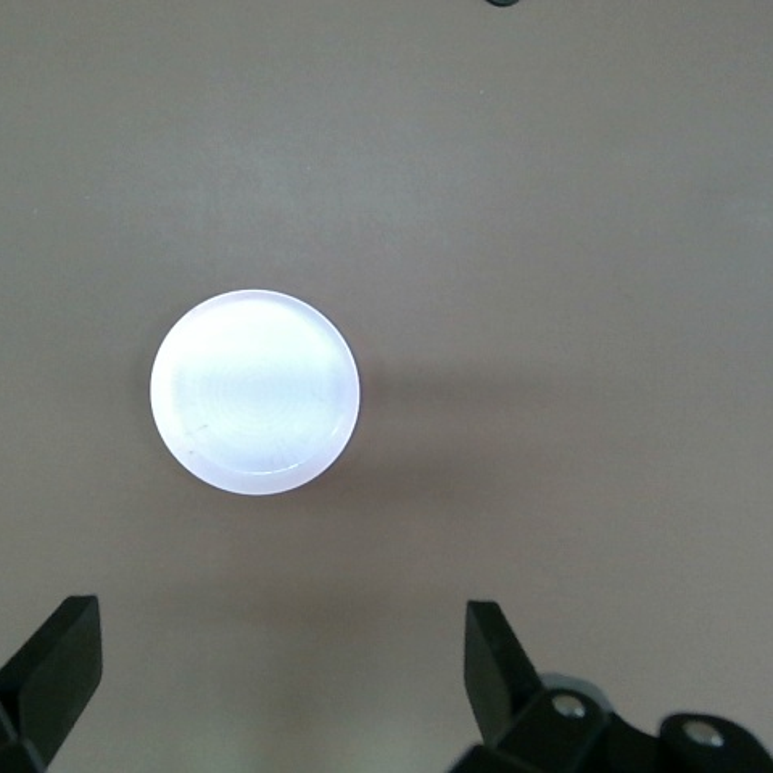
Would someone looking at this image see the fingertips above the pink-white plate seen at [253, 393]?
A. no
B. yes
A. no
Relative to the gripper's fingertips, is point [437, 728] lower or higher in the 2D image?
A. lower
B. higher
A. lower
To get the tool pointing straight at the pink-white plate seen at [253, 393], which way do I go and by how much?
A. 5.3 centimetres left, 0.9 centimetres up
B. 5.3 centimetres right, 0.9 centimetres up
A. 5.3 centimetres left, 0.9 centimetres up
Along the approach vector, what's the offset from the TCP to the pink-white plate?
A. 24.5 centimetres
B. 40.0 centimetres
B. 40.0 centimetres
